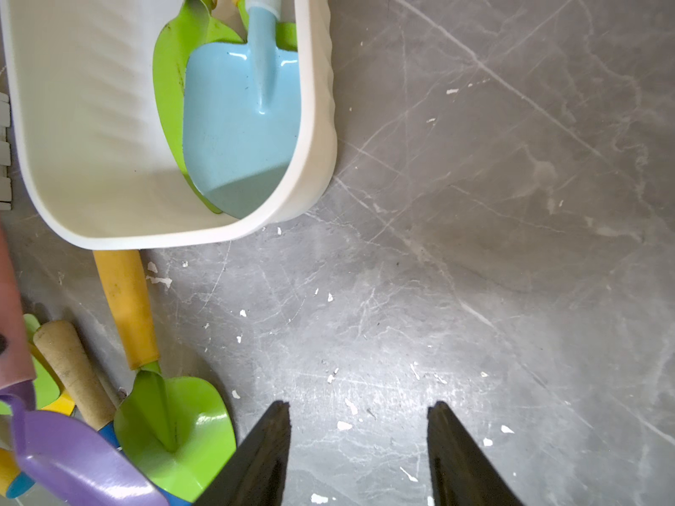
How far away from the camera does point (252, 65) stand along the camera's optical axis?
15.9 cm

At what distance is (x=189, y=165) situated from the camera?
0.531 feet

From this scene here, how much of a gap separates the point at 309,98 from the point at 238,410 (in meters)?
0.20

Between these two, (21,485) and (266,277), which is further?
(21,485)

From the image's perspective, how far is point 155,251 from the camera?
0.22m

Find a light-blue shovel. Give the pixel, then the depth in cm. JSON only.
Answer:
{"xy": [238, 130], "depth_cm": 16.7}

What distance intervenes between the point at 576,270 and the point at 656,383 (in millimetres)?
65

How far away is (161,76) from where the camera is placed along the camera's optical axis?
0.18 m

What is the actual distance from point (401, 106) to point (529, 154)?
73 mm

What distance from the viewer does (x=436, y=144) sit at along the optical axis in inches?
6.26

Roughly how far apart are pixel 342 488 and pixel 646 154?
248 mm

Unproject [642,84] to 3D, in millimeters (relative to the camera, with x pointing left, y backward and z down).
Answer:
(-148, -130, -76)

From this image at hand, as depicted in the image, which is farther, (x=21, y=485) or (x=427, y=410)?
(x=21, y=485)

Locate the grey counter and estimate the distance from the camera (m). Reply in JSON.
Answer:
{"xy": [509, 219], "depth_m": 0.150}

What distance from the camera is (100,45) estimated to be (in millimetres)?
187

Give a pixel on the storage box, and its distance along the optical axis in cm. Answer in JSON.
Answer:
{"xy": [85, 176], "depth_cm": 17.4}

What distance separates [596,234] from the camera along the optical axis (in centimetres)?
13.9

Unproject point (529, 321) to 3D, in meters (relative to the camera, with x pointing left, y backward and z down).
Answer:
(-0.105, -0.150, 0.035)

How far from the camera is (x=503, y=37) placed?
14.6cm

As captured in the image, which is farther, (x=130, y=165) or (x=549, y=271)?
(x=130, y=165)
